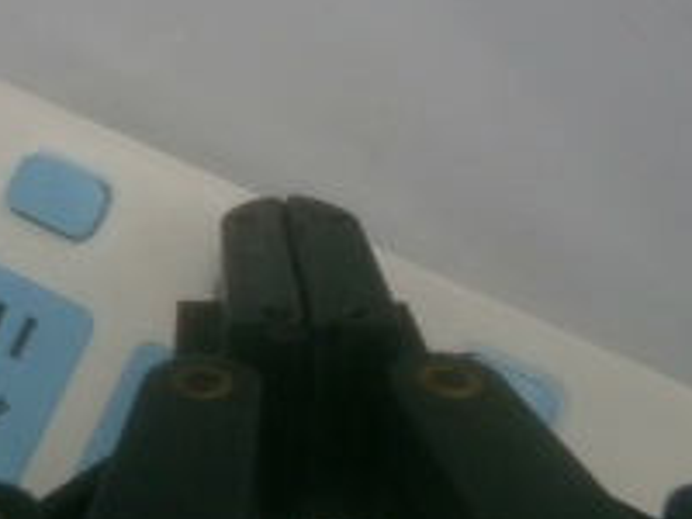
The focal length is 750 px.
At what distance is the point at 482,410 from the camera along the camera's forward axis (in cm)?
7.2

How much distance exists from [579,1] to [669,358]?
80 millimetres

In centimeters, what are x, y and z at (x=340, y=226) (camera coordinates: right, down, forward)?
(-0.1, -0.5, 10.9)

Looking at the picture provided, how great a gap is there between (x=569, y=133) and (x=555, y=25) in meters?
0.025

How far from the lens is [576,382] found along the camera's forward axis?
0.136m

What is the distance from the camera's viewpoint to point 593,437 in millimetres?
135

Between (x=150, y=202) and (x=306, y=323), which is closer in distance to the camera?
(x=306, y=323)

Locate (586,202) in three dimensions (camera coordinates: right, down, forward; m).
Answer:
(0.051, -0.013, 0.172)

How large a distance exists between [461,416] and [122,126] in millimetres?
117

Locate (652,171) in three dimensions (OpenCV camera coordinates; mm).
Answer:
(65, -20, 175)

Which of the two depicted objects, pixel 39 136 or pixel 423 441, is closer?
pixel 423 441

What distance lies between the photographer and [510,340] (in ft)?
0.446

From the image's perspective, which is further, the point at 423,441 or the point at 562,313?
the point at 562,313

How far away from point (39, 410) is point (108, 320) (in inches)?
0.76

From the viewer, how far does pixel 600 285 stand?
0.559ft

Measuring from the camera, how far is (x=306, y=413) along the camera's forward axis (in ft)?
0.272

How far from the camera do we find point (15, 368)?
0.125 metres

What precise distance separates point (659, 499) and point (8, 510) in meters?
0.111

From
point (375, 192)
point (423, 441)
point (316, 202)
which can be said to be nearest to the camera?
point (423, 441)

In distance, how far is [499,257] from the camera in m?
0.168

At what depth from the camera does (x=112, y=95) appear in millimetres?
162

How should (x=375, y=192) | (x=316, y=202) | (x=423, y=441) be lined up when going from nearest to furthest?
(x=423, y=441)
(x=316, y=202)
(x=375, y=192)

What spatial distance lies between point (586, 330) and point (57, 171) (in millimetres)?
113
